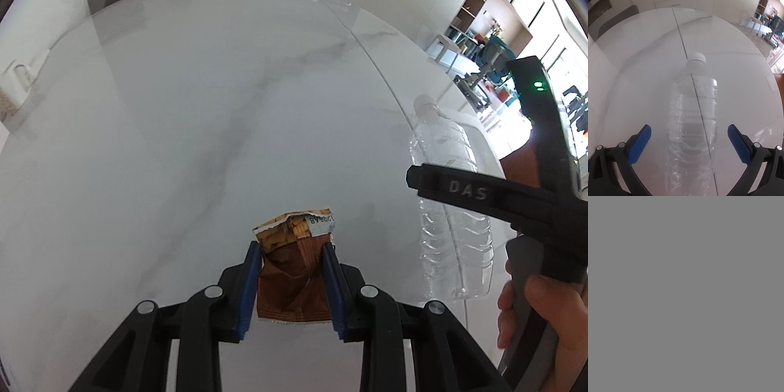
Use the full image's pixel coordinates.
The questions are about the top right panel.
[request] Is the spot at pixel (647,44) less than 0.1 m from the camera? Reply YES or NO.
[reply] NO
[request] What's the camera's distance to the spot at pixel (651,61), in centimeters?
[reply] 17.7 cm
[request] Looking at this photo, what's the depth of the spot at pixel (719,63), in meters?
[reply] 0.166 m
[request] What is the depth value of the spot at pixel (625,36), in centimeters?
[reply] 24.9 cm
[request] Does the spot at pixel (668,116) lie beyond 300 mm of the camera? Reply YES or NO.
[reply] NO
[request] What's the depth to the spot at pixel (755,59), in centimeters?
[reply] 17.1 cm
